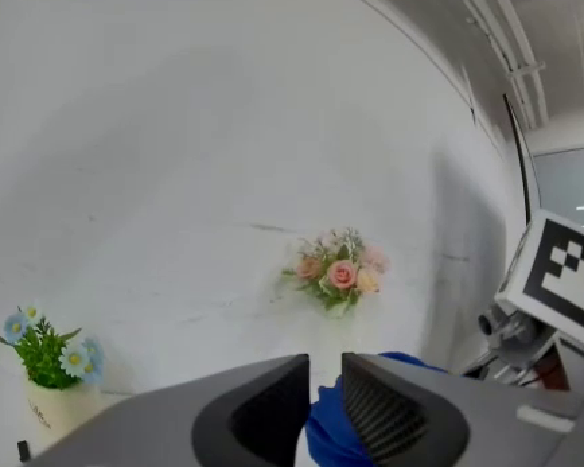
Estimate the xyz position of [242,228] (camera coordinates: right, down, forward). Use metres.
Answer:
(-0.085, -0.010, 0.353)

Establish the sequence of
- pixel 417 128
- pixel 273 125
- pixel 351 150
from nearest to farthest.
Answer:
pixel 273 125
pixel 351 150
pixel 417 128

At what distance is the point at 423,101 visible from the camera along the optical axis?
669 millimetres

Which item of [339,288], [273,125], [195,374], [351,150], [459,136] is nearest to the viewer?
[339,288]

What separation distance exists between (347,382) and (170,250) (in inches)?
12.34

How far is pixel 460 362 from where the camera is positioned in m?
0.687

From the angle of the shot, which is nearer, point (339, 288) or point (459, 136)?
point (339, 288)

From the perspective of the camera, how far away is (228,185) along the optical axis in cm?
35.0

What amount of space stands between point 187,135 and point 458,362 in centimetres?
132.2

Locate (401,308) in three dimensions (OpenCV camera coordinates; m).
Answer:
(0.313, 0.215, 0.503)

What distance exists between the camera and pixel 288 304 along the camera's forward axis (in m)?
0.372

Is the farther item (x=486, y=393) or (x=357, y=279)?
(x=357, y=279)

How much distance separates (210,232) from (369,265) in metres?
0.268

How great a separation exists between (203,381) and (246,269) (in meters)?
0.281

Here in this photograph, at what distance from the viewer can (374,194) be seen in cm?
48.8

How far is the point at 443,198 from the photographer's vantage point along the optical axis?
64.7 cm

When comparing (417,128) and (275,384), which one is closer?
(275,384)

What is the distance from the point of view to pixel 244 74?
0.377 m

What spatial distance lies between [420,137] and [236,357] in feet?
2.799

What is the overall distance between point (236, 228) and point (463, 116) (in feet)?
4.678

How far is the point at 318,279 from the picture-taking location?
298 millimetres

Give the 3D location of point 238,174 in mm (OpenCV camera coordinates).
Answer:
(-95, -106, 358)

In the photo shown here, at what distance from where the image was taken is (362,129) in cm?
49.4
